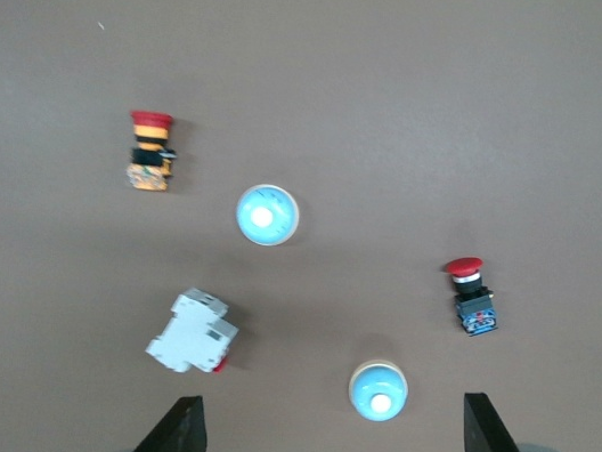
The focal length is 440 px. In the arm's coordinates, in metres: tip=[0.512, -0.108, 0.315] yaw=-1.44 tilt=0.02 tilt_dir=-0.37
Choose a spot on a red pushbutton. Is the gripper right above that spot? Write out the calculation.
Red pushbutton: at (465, 267)
Spot straight below the gripper: (347, 267)
Offset right in the picture: about 0.122 m
Offset up in the picture: about 0.002 m
Picture right, in the arm's axes = (cos(yaw), sin(yaw)) = (cos(-1.44), sin(-1.44)) = (0.130, -0.991)
Picture up, in the arm's axes = (-sin(yaw), cos(yaw)) = (0.991, 0.130)
Move = offset right * picture right + offset up * picture up = 0.122 * (0.130, -0.991) + 0.002 * (0.991, 0.130) = (0.018, -0.121) m
Target = tip + move = (0.512, -0.108) + (0.018, -0.121) = (0.530, -0.229) m
Length of the move = sqrt(0.018^2 + (-0.121)^2) = 0.122 m
Lined up (within 0.02 m)? 0.122 >= 0.02, so no
